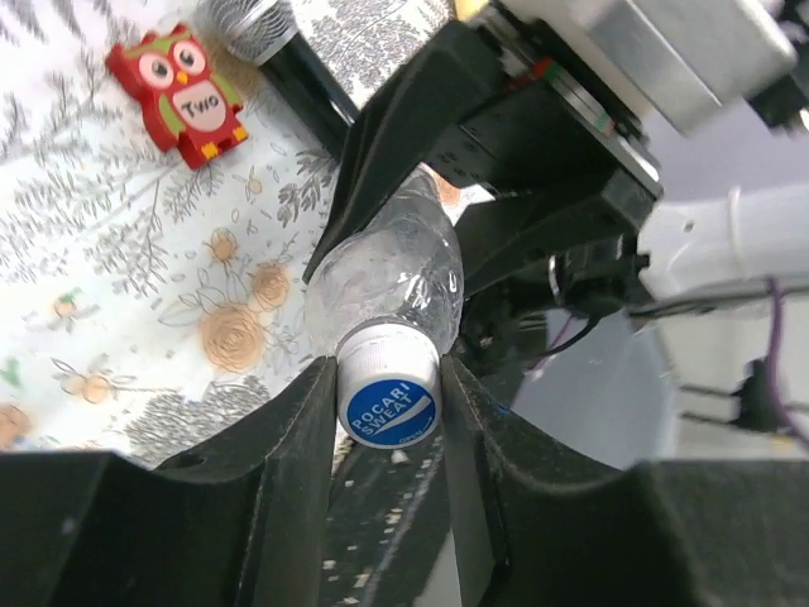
### Turn this picture through a full turn: is the red owl block located at (190, 104) then on the right or left of it?
Left

### Swinging the camera left or right: which one points it more away from the microphone located at (257, 30)?
Right

### Along the image's horizontal, which way should someone push the microphone located at (257, 30) to move it toward the cap located at (388, 382), left or right?
Right

### Rotating the picture 90 degrees counterclockwise, which would sit farther right, the microphone located at (257, 30) or the cap located at (388, 382)?
The cap

### To keep a tool well away from the red owl block located at (190, 104), on which side of the cap located at (388, 382) should it wait, right or left in the image?
Right

